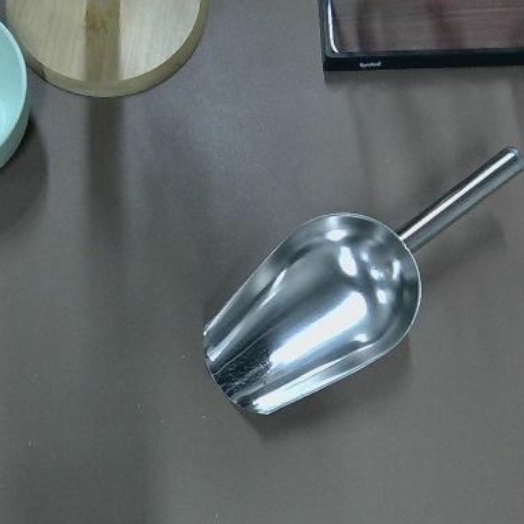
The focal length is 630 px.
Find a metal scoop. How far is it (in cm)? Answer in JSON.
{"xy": [331, 301], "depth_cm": 41.7}
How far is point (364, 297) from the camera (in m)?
0.418
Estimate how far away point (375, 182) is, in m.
0.456
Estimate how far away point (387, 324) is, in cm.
40.6
